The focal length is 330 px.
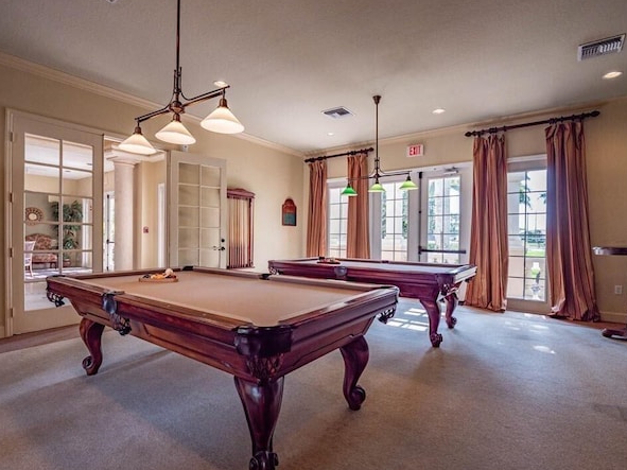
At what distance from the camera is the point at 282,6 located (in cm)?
245

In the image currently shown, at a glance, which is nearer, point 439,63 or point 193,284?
point 193,284

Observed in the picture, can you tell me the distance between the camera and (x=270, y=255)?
20.2 feet

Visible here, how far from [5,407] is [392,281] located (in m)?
2.86

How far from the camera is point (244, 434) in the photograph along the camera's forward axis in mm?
1722

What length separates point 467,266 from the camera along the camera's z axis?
3459 millimetres

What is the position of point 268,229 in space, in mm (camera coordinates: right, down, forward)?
(-834, -94, 6138)

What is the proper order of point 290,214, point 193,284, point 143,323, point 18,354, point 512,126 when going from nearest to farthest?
point 143,323 < point 193,284 < point 18,354 < point 512,126 < point 290,214

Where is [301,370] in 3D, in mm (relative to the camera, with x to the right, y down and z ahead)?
(-90, 1063, 2526)

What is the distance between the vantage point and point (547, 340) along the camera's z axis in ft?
10.7

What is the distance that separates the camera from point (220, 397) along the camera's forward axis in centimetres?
211

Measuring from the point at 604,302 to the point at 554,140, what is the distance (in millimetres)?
2162

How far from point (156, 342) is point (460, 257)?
15.1 ft

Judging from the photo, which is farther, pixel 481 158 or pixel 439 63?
pixel 481 158

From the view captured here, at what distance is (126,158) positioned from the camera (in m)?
6.35

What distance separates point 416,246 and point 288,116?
292 cm

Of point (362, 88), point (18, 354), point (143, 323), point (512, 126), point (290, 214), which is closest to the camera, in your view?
point (143, 323)

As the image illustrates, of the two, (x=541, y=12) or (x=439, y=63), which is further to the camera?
(x=439, y=63)

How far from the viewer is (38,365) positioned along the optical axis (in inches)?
102

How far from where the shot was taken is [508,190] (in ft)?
15.5

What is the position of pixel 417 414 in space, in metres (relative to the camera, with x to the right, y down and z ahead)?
(0.62, 1.07, 1.91)

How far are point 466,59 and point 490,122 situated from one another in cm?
202

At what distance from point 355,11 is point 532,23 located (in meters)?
1.40
